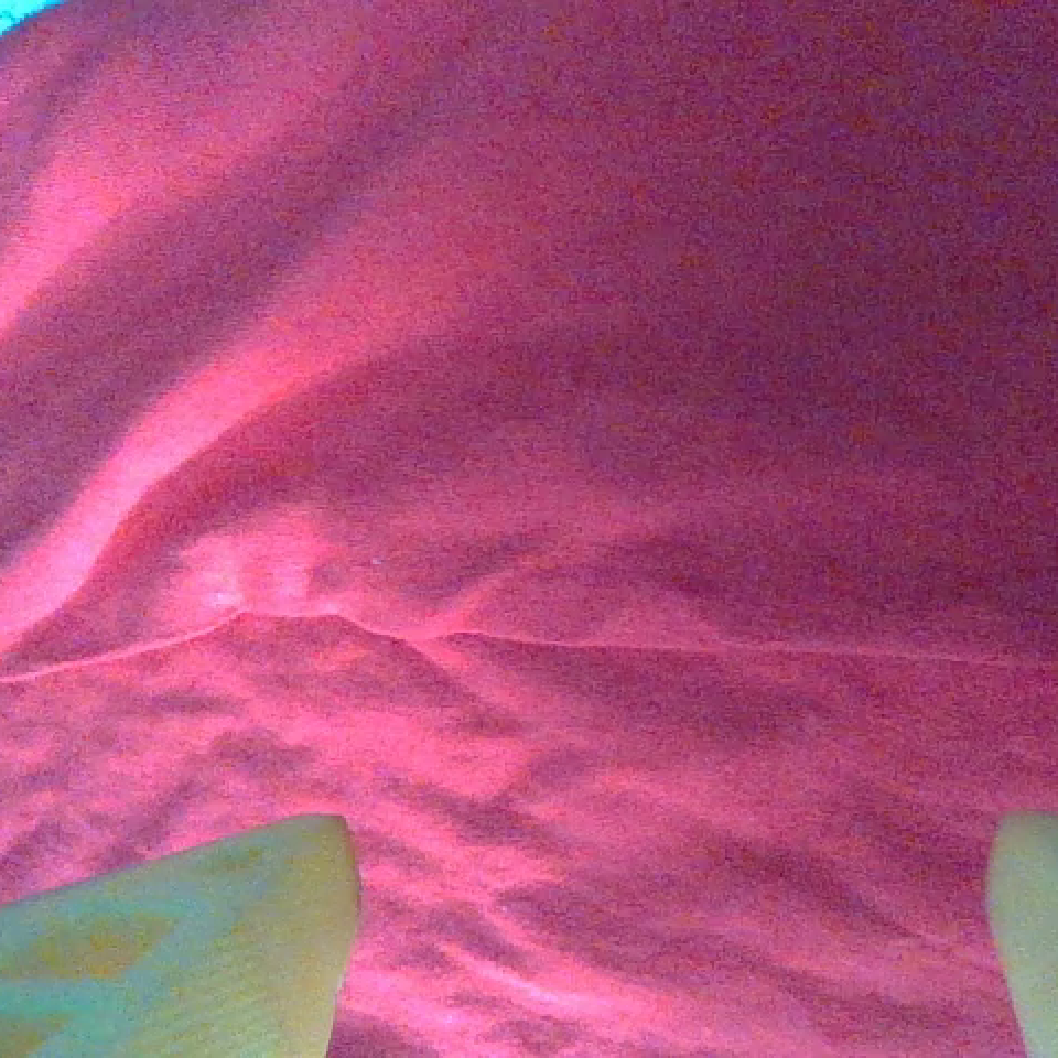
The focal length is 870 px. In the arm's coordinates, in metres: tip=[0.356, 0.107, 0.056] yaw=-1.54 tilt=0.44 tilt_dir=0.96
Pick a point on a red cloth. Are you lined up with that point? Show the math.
Red cloth: pixel (666, 461)
Spot straight below the gripper: (769, 708)
Offset right in the image: about -0.017 m
Offset up in the image: about 0.038 m
Image right, in the arm's axes = (cos(yaw), sin(yaw)) = (cos(-1.54), sin(-1.54)) = (0.031, -1.000)
Image up, in the arm's axes = (-sin(yaw), cos(yaw)) = (1.000, 0.031)
Move = offset right * image right + offset up * image up = -0.017 * (0.031, -1.000) + 0.038 * (1.000, 0.031) = (0.037, 0.018) m
New position = tip + move = (0.356, 0.107) + (0.037, 0.018) = (0.393, 0.125) m
Distance to move = sqrt(0.037^2 + 0.018^2) = 0.041 m
Lined up (within 0.02 m)? 0.041 >= 0.02, so no
